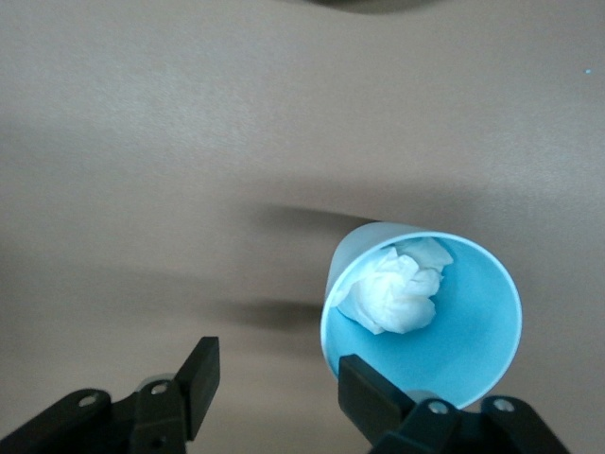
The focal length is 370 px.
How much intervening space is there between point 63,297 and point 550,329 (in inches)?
11.86

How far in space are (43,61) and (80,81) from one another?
0.068 feet

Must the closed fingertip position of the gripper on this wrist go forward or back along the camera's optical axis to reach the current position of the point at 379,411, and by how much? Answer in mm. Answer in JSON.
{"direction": "back", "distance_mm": 59}

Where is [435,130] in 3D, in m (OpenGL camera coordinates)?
(0.073, 0.056, -0.205)

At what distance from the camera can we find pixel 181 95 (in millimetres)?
199

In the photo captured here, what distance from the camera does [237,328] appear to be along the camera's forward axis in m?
0.23

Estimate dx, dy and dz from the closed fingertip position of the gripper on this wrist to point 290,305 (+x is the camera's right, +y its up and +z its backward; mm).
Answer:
(1, 17, -59)

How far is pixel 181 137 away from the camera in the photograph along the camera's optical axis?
20.3 centimetres

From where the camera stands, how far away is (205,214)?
0.21m

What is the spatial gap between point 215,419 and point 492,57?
0.896 ft

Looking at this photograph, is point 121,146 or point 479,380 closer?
point 479,380

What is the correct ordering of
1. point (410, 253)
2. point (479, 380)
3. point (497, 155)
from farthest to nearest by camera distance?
point (497, 155) → point (410, 253) → point (479, 380)

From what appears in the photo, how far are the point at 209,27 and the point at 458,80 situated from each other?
5.41 inches

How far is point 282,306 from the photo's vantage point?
0.22 meters

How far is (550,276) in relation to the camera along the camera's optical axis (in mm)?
222

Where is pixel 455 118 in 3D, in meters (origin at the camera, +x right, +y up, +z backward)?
(0.084, 0.063, -0.204)

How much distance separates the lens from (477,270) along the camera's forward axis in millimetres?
167

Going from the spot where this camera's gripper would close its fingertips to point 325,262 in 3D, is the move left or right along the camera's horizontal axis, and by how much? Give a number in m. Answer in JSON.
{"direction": "right", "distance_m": 0.022}

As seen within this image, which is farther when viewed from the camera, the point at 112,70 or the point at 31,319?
the point at 31,319

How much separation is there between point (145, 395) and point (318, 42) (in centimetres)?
18.2

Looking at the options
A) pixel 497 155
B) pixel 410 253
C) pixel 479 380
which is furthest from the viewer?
pixel 497 155

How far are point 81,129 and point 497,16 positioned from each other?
234 millimetres

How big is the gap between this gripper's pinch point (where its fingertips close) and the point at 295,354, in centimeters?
6.6

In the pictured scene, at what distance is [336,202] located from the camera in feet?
0.69

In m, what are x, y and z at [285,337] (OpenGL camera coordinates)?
(-0.013, -0.066, -0.226)

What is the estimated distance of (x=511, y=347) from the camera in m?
0.14
